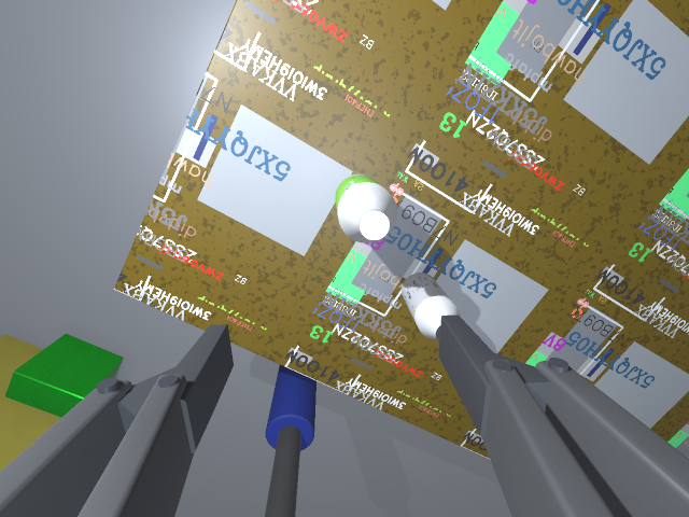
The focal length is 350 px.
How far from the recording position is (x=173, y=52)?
1198mm

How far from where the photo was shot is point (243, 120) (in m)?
0.49

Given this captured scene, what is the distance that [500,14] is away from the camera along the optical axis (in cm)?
46.3

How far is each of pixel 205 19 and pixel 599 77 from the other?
1205 mm

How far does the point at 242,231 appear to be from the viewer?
1.759ft

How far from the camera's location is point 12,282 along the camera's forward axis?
56.03 inches

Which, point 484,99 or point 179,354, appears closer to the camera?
point 484,99

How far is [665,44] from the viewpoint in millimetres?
484

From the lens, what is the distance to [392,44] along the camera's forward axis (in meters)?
0.47

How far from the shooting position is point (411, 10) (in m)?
0.46

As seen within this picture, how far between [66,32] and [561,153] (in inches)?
60.34

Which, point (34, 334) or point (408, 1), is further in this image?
point (34, 334)

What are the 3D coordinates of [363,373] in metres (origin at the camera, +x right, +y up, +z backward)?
(0.034, -0.207, -0.628)

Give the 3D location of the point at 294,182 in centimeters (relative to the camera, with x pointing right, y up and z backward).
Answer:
(-7.4, 11.3, -51.7)

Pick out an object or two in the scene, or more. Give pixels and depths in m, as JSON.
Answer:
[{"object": "bottle", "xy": [362, 204], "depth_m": 0.369}]

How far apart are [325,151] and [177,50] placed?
1.04 metres

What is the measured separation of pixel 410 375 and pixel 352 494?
1.65 meters

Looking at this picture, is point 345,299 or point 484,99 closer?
point 484,99
